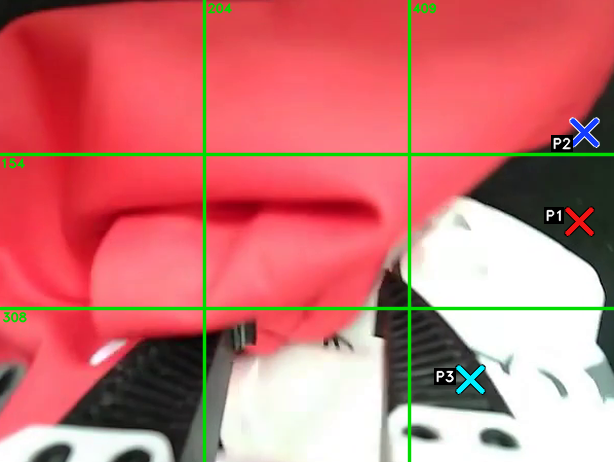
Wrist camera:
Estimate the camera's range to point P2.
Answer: Maybe 13.5 cm.
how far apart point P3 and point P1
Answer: It's about 7.8 cm.
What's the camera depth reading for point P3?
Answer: Maybe 8.9 cm.
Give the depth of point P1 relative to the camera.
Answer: 14.1 cm from the camera.
